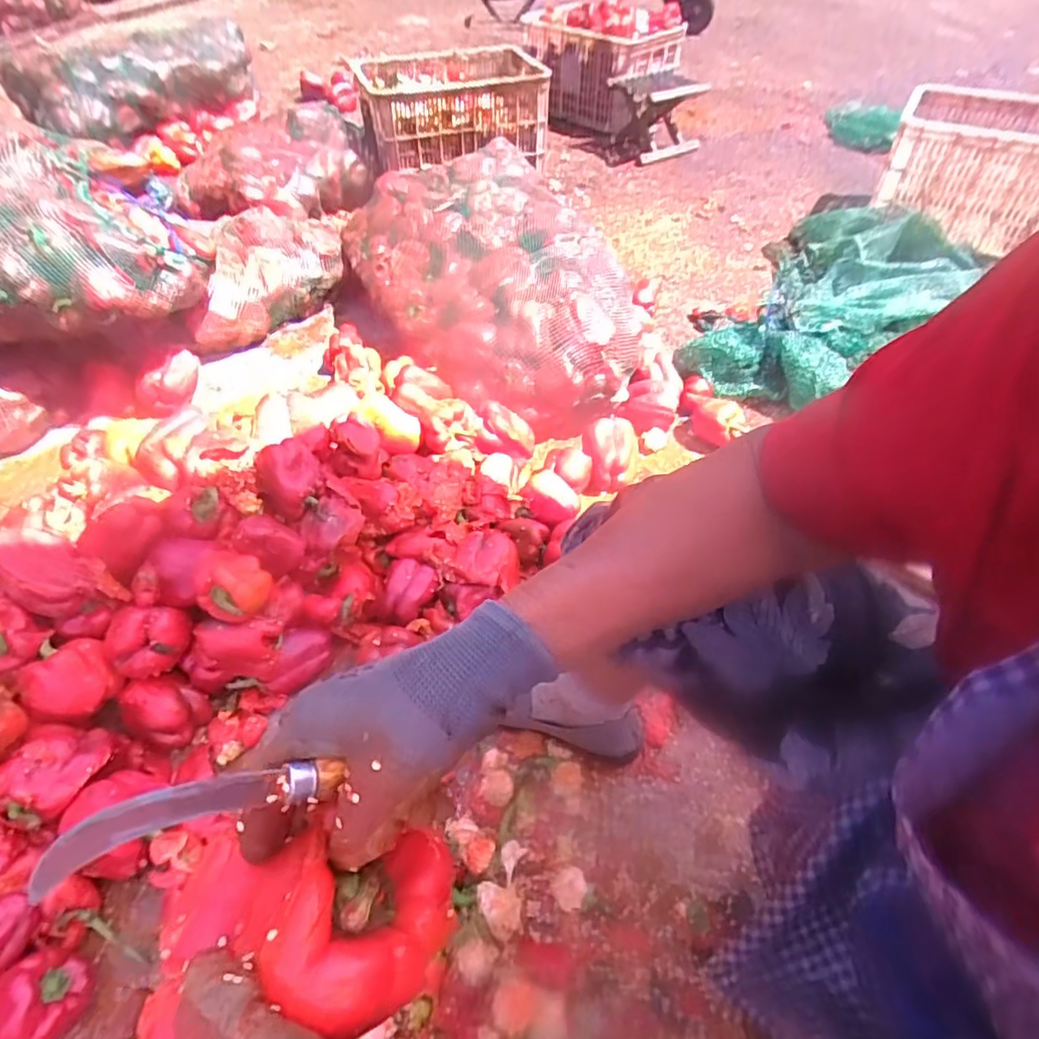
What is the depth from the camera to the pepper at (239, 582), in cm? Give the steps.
Edges: (194, 586), (274, 586)
Physical size across the line of sight ≈ 9.8 cm
Size in pixels = 274 - 194 = 80 px
Focal length ≈ 600 px
Distance from the camera = focal length * physical size / size in pixels = 600 * 9.8 / 80 = 73.5 cm
